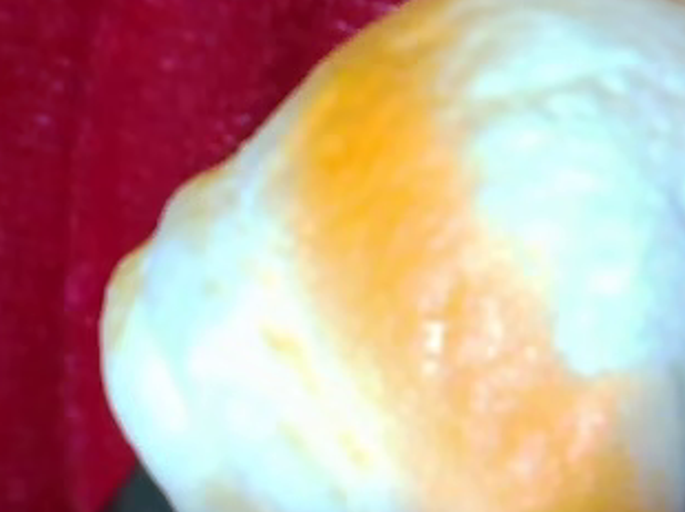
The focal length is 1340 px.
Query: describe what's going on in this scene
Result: a lumpy white and orange object fills most of the view, seen very close up and a bit blurry. behind it is a deep red surface, with a small dark patch near the bottom left.
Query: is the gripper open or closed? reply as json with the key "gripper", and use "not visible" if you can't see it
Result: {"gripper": "not visible"}
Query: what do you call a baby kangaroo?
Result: a joey
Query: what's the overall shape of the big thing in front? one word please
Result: rounded
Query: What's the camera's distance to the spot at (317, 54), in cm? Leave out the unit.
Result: 12.3
